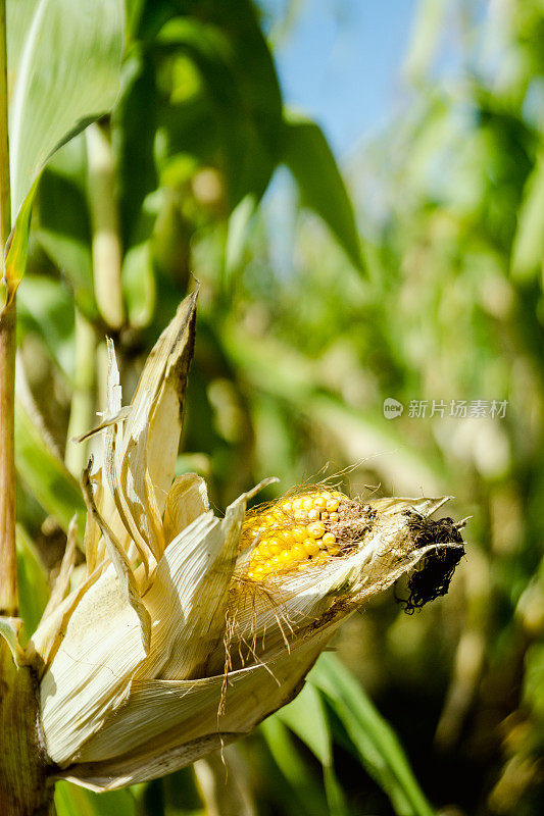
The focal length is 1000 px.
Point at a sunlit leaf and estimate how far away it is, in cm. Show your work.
Pixel: (322, 182)
Edges: (291, 116), (362, 269)
Size in pixels = √((362 − 291)² + (269 − 116)²) = 169 px
Real size ≈ 13.3 cm
Distance = focal length × real size ÷ size in pixels = 1000 × 13.3 ÷ 169 = 78.7 cm
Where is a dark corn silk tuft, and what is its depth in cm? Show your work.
Pixel: (433, 560)
Edges: (411, 614), (441, 518)
Size in pixels = √((441 − 411)² + (614 − 518)²) = 101 px
Real size ≈ 5.0 cm
Distance = focal length × real size ÷ size in pixels = 1000 × 5.0 ÷ 101 = 49.5 cm
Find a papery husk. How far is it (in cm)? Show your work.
Pixel: (182, 601)
Edges: (120, 784), (194, 295)
Size in pixels = √((194 − 120)² + (784 − 295)²) = 495 px
Real size ≈ 23.6 cm
Distance = focal length × real size ÷ size in pixels = 1000 × 23.6 ÷ 495 = 47.7 cm
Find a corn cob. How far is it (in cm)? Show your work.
Pixel: (301, 532)
Edges: (242, 550), (368, 506)
Size in pixels = √((368 − 242)² + (550 − 506)²) = 133 px
Real size ≈ 6.6 cm
Distance = focal length × real size ÷ size in pixels = 1000 × 6.6 ÷ 133 = 49.6 cm
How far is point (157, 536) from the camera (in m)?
0.488
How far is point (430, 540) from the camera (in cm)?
49.0
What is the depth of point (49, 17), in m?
0.528
